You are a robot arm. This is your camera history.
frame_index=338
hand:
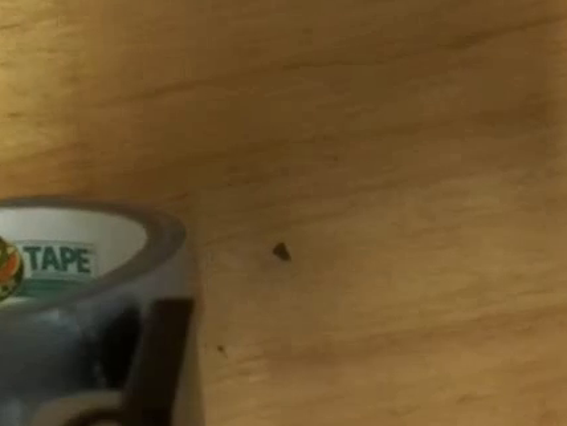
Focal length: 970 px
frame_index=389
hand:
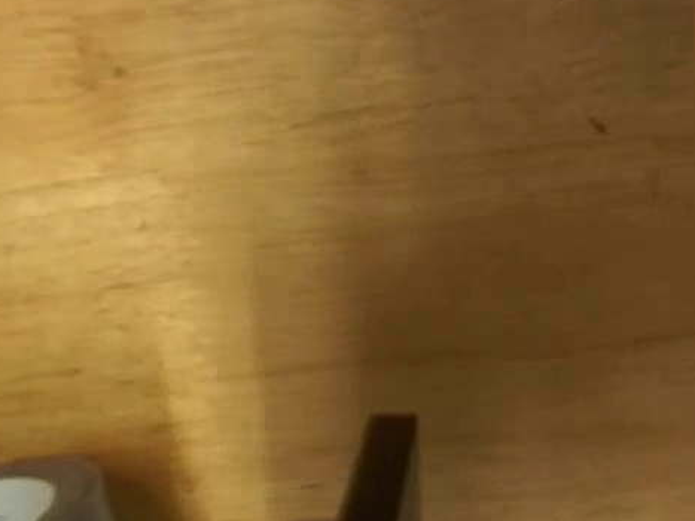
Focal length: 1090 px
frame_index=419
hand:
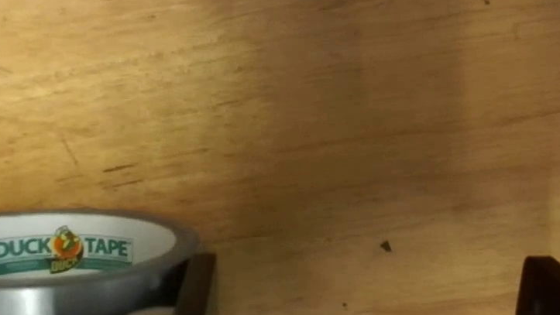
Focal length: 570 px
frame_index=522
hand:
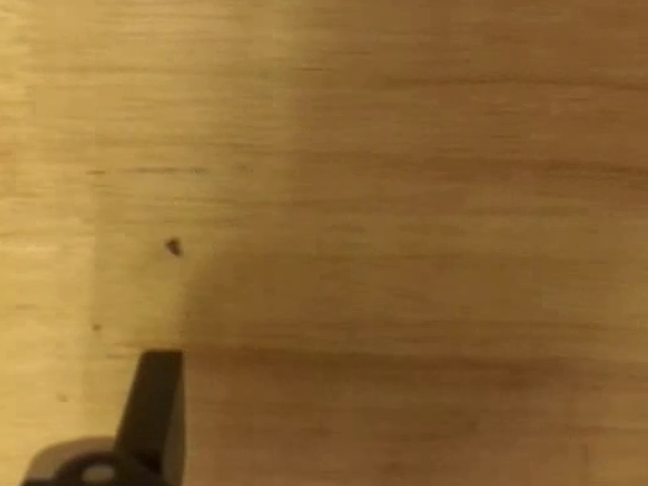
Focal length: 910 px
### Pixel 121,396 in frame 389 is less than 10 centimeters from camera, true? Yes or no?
no

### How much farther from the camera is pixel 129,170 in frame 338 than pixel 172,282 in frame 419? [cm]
6.9 centimeters

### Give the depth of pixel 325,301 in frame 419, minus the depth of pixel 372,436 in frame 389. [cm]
7.1 centimeters

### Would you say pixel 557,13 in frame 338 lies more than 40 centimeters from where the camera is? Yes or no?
no

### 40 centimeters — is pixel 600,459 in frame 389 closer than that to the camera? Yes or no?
yes

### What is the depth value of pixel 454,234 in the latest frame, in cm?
about 22.4 centimeters

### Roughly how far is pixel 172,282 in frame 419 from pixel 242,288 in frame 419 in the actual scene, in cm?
about 6.7 centimeters

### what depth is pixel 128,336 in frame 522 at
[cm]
about 22.3 centimeters

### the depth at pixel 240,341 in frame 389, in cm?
about 22.1 centimeters

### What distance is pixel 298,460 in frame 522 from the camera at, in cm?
about 22.9 centimeters

